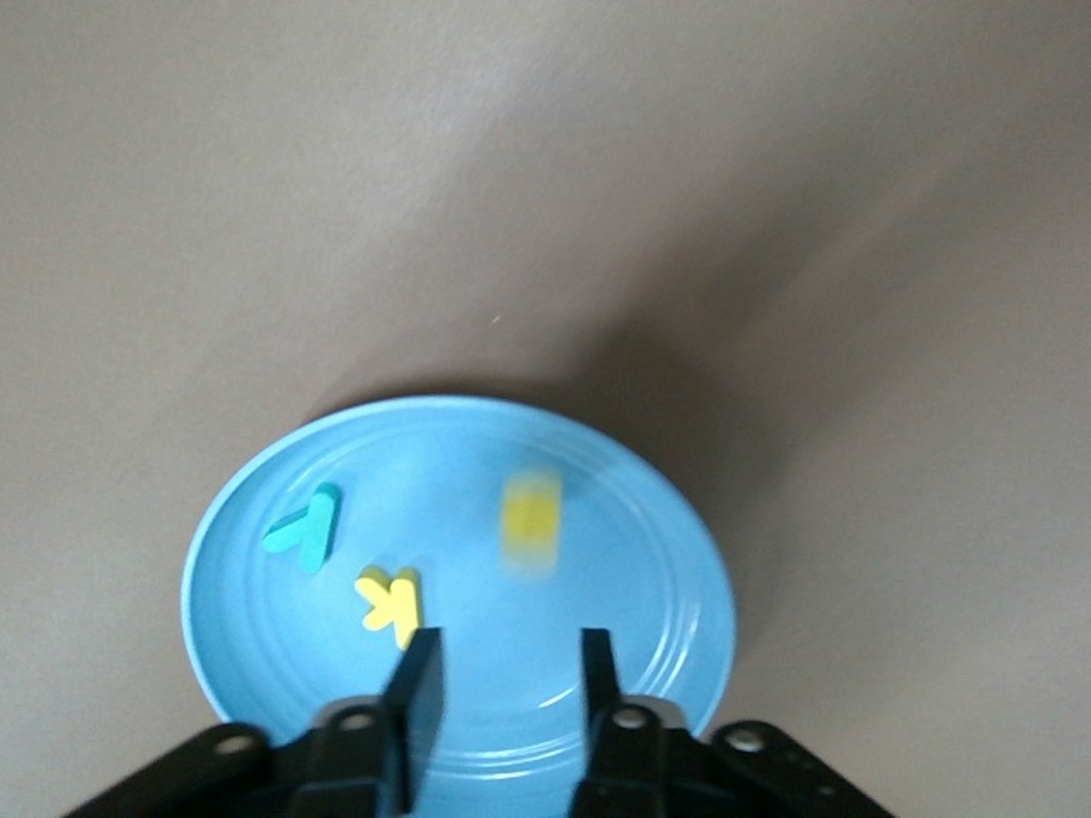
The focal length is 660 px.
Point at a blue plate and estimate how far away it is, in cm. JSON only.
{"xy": [498, 520], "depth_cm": 23.9}
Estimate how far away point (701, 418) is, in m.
0.231
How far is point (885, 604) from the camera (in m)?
0.259
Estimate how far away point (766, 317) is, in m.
0.218
